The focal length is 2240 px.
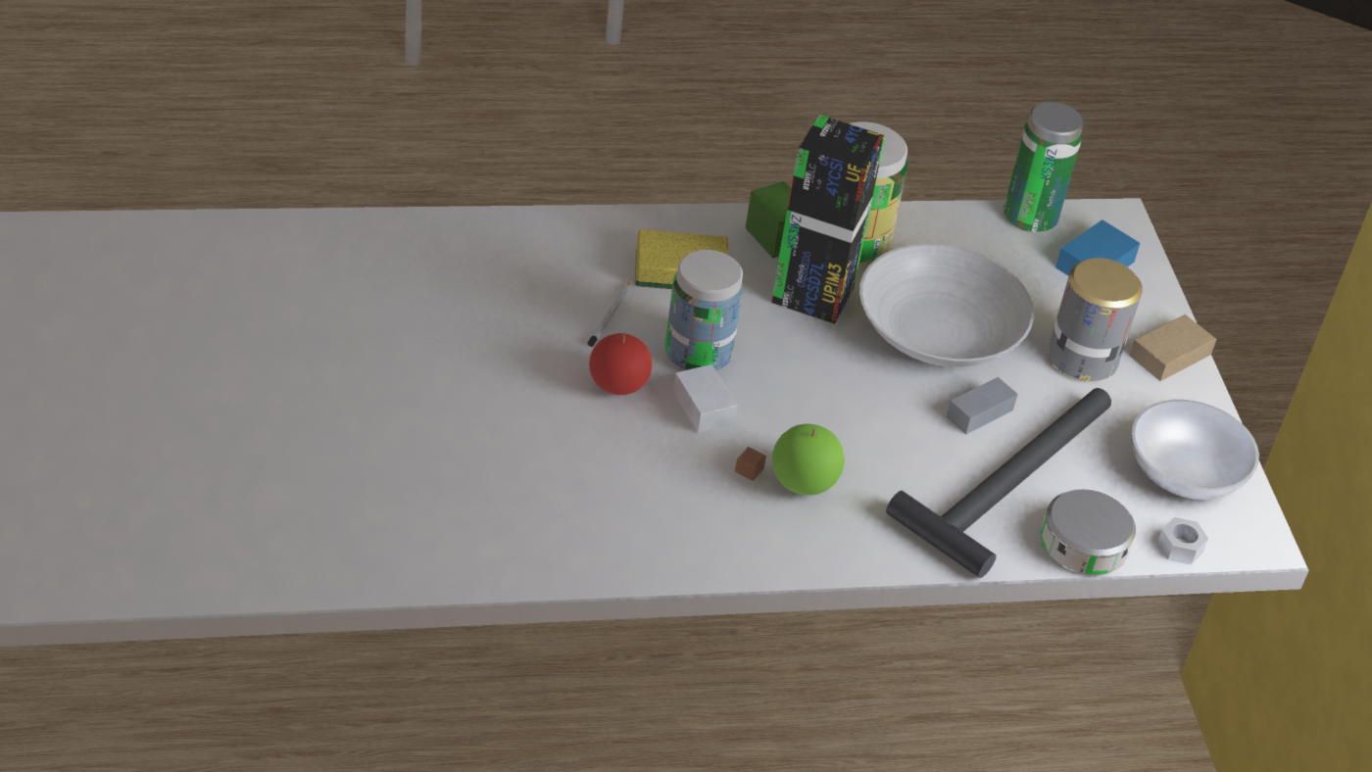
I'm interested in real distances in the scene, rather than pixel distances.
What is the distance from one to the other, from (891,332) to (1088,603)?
1.109 meters

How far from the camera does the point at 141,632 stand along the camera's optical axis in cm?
195.3

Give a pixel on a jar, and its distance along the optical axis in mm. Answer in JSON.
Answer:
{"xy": [704, 310], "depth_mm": 2174}

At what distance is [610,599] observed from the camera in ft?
6.608

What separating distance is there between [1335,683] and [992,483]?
0.811 meters

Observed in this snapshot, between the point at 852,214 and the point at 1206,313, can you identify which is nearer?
the point at 852,214

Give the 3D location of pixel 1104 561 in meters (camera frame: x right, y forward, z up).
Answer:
(0.389, 2.079, -0.163)

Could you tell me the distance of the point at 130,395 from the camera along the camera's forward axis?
2135mm

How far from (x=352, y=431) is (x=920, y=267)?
2.071ft

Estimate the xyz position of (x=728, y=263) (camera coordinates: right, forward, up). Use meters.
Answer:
(0.042, 2.194, 0.120)

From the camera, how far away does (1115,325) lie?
87.93 inches

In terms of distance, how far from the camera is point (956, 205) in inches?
97.58

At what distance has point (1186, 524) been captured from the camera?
212.8cm

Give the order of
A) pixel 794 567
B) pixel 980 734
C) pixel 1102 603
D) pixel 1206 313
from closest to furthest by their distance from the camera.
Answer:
pixel 794 567
pixel 980 734
pixel 1102 603
pixel 1206 313

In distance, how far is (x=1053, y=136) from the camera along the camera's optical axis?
7.754 ft

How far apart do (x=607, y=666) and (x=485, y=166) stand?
3.646 feet

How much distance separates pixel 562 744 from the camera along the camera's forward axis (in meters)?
2.993

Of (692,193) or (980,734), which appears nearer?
(980,734)

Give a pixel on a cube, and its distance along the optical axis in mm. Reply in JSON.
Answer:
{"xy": [750, 463], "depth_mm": 2126}
